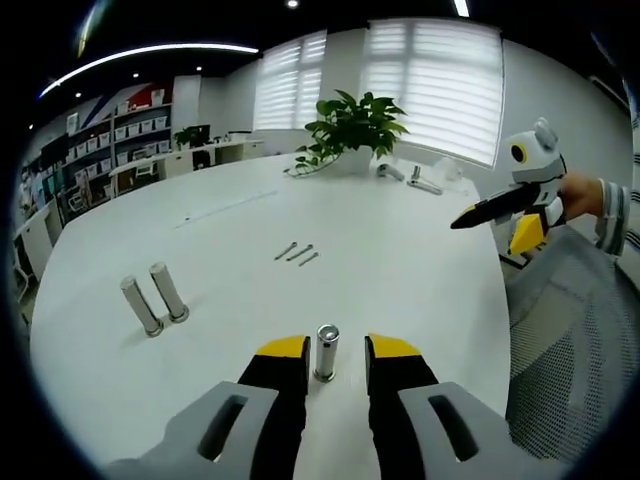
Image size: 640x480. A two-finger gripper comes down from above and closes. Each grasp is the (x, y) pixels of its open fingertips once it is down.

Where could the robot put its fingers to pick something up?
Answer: [[301, 352], [350, 359]]

